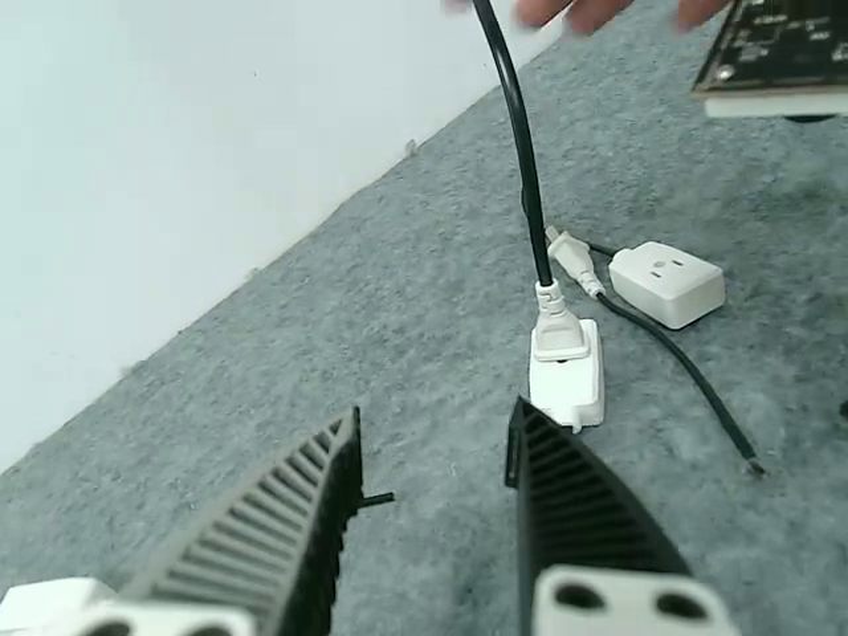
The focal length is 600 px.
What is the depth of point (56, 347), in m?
0.416
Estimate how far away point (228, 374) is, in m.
0.394
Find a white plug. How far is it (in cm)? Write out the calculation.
Pixel: (672, 285)
Opposite edges: (611, 262), (718, 307)
Apparent size = √((718 − 611)² + (307 − 262)²) = 116 px
Physical size ≈ 5.4 cm
Depth = focal length × physical size ÷ apparent size = 600 × 5.4 ÷ 116 = 27.9 cm
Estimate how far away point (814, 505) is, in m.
0.196
